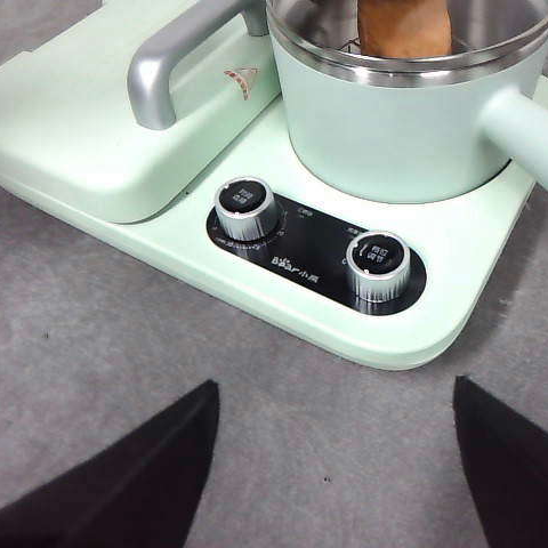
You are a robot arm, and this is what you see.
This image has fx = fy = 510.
A vertical line sweeps across the photo from right to left. Which does it reach last, the chrome handle at column 160, row 54 or the orange-brown potato at column 399, row 29?
(A) the chrome handle (B) the orange-brown potato
A
Which side of the photo is the orange-brown potato at column 399, row 29 not on, right or left?
(A) left (B) right
A
Of the two upright gridlines in a rule-of-thirds overlay, which one, left or right, is closer to the chrome handle at column 160, row 54?
(A) left (B) right
A
